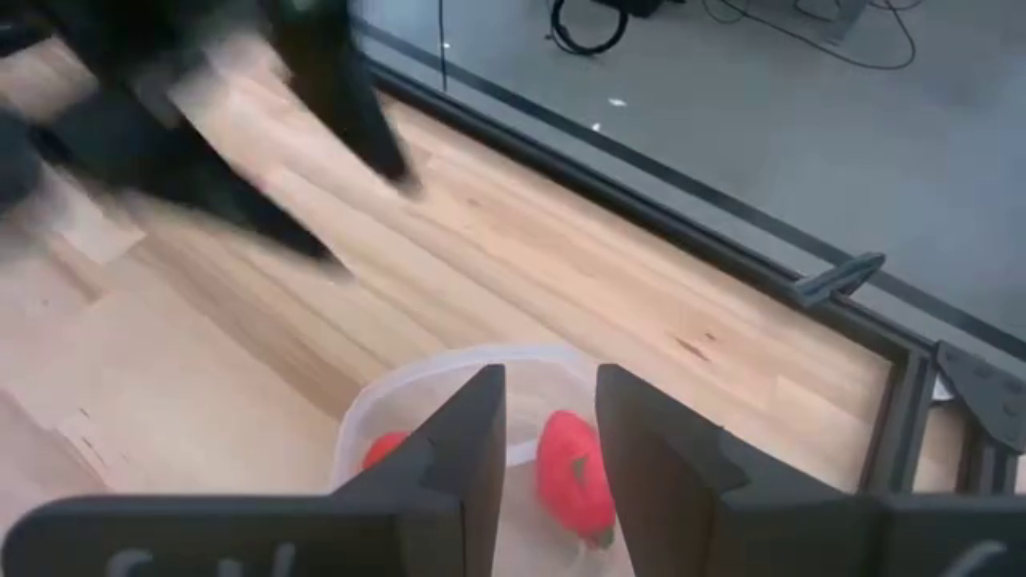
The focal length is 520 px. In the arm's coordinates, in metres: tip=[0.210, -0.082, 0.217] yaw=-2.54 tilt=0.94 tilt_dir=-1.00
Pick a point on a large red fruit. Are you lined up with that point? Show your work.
Large red fruit: pixel (574, 496)
Going straight down, the gripper lands at: (513, 543)
Offset right in the image: about 0.032 m
Offset up in the image: about 0.019 m
Image right, in the arm's axes = (cos(yaw), sin(yaw)) = (cos(-2.54), sin(-2.54)) = (-0.824, -0.566)
Image up, in the arm's axes = (-sin(yaw), cos(yaw)) = (0.566, -0.824)
Move = offset right * image right + offset up * image up = 0.032 * (-0.824, -0.566) + 0.019 * (0.566, -0.824) = (-0.016, -0.034) m
Target = tip + move = (0.210, -0.082) + (-0.016, -0.034) = (0.194, -0.116) m
Length of the move = sqrt((-0.016)^2 + (-0.034)^2) = 0.038 m
Lined up (within 0.02 m)? 0.038 >= 0.02, so no
